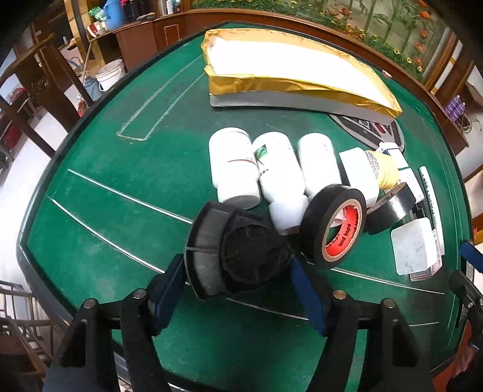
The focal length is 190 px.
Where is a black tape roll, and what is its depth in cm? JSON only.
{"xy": [336, 196], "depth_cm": 10.2}
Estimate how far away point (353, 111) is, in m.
0.194
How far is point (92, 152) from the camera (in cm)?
16.7
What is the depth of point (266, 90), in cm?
16.7
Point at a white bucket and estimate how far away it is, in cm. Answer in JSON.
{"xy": [113, 71], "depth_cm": 104.3}
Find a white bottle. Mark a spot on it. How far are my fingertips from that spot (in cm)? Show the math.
Where the fingertips would meet: pixel (238, 255), depth ~ 13.1 cm
White bottle: pixel (282, 183), depth ~ 12.9 cm
Forward = object depth - fingertip depth = 12.9 - 13.1 = -0.2 cm
Right of the fingertips ~ 3.2 cm
Down from the fingertips ~ -5.2 cm
Straight-line distance = sqrt(forward**2 + right**2 + down**2) = sqrt((-0.2)**2 + 3.2**2 + (-5.2)**2) = 6.1 cm
